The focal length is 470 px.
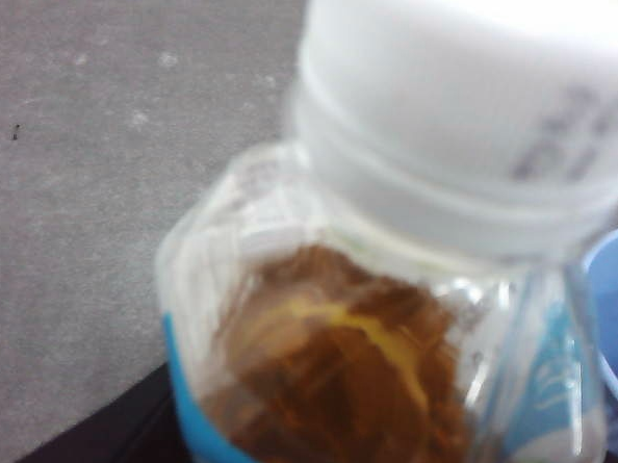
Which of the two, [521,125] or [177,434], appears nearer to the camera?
[177,434]

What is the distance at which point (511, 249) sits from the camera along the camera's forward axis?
230 millimetres

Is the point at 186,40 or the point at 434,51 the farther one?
the point at 186,40

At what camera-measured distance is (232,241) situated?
19.0 centimetres

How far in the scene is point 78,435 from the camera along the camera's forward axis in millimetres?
77

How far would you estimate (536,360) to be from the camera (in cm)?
14.0

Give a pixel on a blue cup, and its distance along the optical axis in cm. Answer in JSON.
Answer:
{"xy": [616, 315], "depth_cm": 18.0}

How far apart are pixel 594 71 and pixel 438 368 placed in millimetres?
249

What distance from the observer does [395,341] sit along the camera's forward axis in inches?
5.16

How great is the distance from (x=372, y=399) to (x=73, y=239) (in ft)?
0.76

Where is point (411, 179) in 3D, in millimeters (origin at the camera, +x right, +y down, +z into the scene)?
(55, -28, 254)

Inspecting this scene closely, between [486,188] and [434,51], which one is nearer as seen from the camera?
[486,188]

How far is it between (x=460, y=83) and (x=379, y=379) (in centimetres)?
22.7

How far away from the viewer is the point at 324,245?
0.20 metres

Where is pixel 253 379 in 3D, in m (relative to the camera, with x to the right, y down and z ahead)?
(-0.010, 0.026, 0.084)

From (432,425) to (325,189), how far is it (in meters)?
0.15

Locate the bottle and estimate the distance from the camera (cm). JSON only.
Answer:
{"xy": [392, 296], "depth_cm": 18.4}

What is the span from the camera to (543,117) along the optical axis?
274mm

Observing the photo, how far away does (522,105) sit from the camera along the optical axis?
27.5cm
